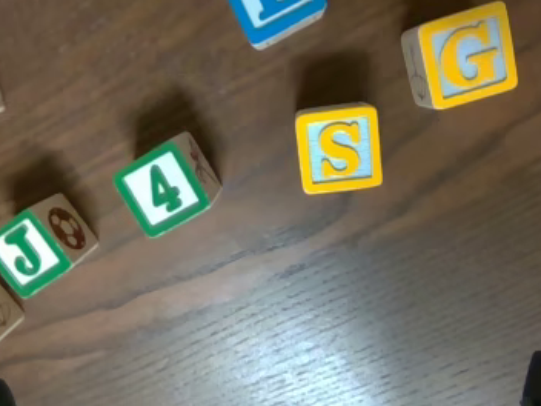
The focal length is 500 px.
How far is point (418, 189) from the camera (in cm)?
21.7
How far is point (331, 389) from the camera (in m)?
0.25
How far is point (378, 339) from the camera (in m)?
0.24
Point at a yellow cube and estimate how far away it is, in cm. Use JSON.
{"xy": [460, 54], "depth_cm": 17.2}
